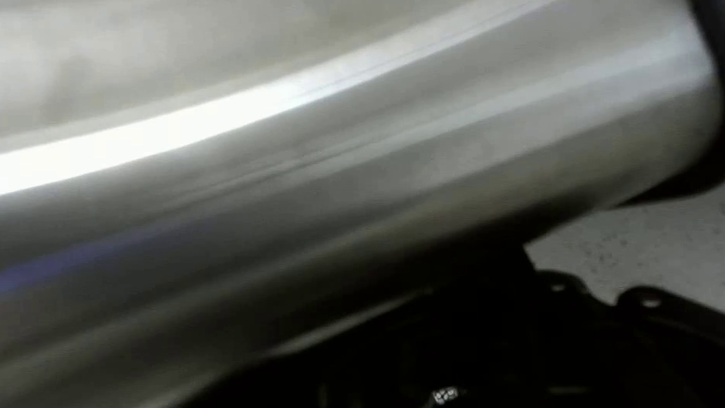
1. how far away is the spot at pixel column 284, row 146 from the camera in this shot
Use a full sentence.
From the lens, the spot at pixel column 284, row 146 is about 7.8 centimeters away.
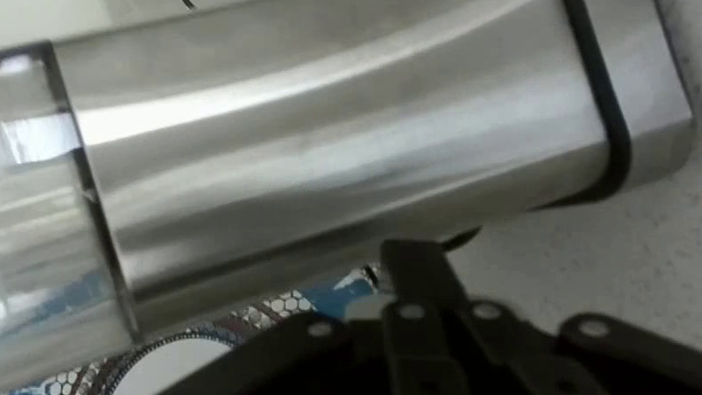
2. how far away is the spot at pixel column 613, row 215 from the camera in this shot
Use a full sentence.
From the lens, the spot at pixel column 613, row 215 is about 27.9 centimeters away.
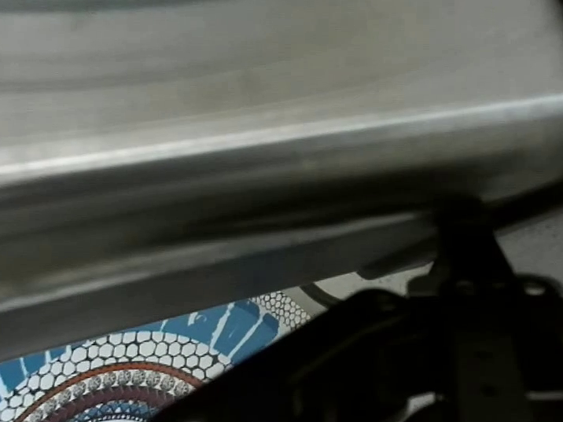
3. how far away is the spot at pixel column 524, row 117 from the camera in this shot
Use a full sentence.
From the lens, the spot at pixel column 524, row 117 is about 12.0 centimeters away.
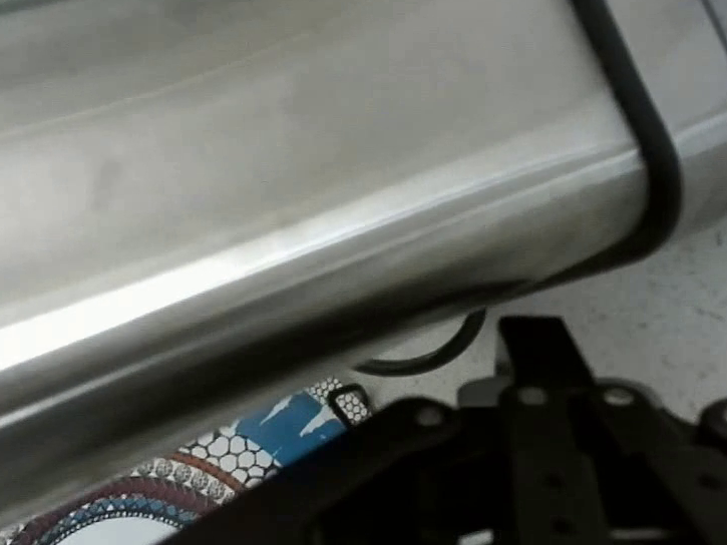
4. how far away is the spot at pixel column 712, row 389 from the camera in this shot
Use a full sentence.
From the lens, the spot at pixel column 712, row 389 is about 20.3 centimeters away.
